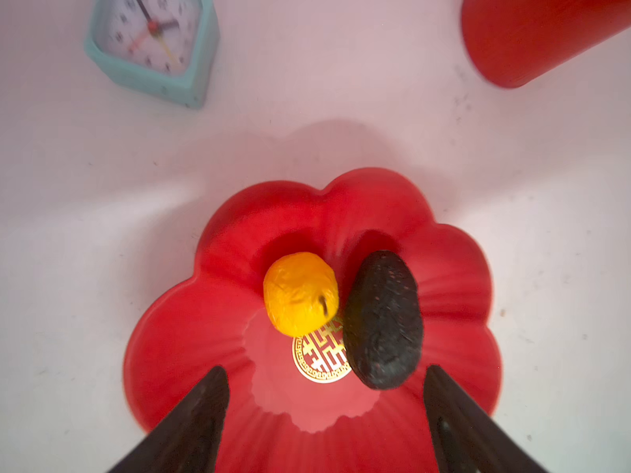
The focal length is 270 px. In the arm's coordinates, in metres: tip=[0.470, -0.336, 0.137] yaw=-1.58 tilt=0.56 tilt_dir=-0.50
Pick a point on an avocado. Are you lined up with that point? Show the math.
Avocado: pixel (383, 319)
Spot straight below the gripper: (290, 324)
Gap right in the image ≈ 0.059 m
Gap up in the image ≈ 0.000 m
Image right, in the arm's axes = (cos(yaw), sin(yaw)) = (cos(-1.58), sin(-1.58)) = (-0.009, -1.000)
Image up, in the arm's axes = (-sin(yaw), cos(yaw)) = (1.000, -0.009)
Move = gap right * image right + gap up * image up = 0.059 * (-0.009, -1.000) + 0.000 * (1.000, -0.009) = (-0.001, -0.059) m
Goal = tip + move = (0.470, -0.336) + (-0.001, -0.059) = (0.469, -0.395) m
Distance to move = sqrt((-0.001)^2 + (-0.059)^2) = 0.059 m
Lined up (within 0.02 m)? 0.059 >= 0.02, so no
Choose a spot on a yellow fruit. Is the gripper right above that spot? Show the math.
Yellow fruit: pixel (300, 293)
Spot straight below the gripper: (290, 324)
Gap right in the image ≈ 0.005 m
Gap up in the image ≈ 0.018 m
Image right, in the arm's axes = (cos(yaw), sin(yaw)) = (cos(-1.58), sin(-1.58)) = (-0.009, -1.000)
Image up, in the arm's axes = (-sin(yaw), cos(yaw)) = (1.000, -0.009)
Move = gap right * image right + gap up * image up = 0.005 * (-0.009, -1.000) + 0.018 * (1.000, -0.009) = (0.018, -0.005) m
Goal = tip + move = (0.470, -0.336) + (0.018, -0.005) = (0.488, -0.341) m
Distance to move = sqrt(0.018^2 + (-0.005)^2) = 0.019 m
Lined up (within 0.02 m)? 0.019 < 0.02, so yes
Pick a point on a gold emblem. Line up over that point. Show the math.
Gold emblem: pixel (320, 356)
Spot straight below the gripper: (290, 324)
Gap right in the image ≈ 0.032 m
Gap up in the image ≈ -0.042 m
Image right, in the arm's axes = (cos(yaw), sin(yaw)) = (cos(-1.58), sin(-1.58)) = (-0.009, -1.000)
Image up, in the arm's axes = (-sin(yaw), cos(yaw)) = (1.000, -0.009)
Move = gap right * image right + gap up * image up = 0.032 * (-0.009, -1.000) + (-0.042) * (1.000, -0.009) = (-0.042, -0.032) m
Goal = tip + move = (0.470, -0.336) + (-0.042, -0.032) = (0.428, -0.368) m
Distance to move = sqrt((-0.042)^2 + (-0.032)^2) = 0.053 m
Already lined up (within 0.02 m)? 0.053 >= 0.02, so no
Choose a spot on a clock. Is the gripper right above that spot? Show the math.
Clock: pixel (154, 44)
Spot straight below the gripper: (290, 324)
Gap right in the image ≈ -0.078 m
Gap up in the image ≈ 0.158 m
Image right, in the arm's axes = (cos(yaw), sin(yaw)) = (cos(-1.58), sin(-1.58)) = (-0.009, -1.000)
Image up, in the arm's axes = (-sin(yaw), cos(yaw)) = (1.000, -0.009)
Move = gap right * image right + gap up * image up = -0.078 * (-0.009, -1.000) + 0.158 * (1.000, -0.009) = (0.159, 0.077) m
Goal = tip + move = (0.470, -0.336) + (0.159, 0.077) = (0.629, -0.259) m
Distance to move = sqrt(0.159^2 + 0.077^2) = 0.177 m
Lined up (within 0.02 m)? 0.177 >= 0.02, so no
